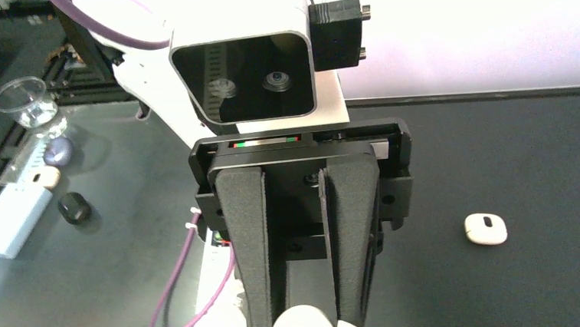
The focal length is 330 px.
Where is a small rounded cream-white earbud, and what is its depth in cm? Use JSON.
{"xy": [486, 231], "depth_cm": 47.2}
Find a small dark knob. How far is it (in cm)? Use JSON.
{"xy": [74, 208], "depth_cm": 53.6}
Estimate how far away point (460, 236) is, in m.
0.49
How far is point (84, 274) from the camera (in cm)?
49.7
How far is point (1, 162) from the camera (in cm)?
63.8
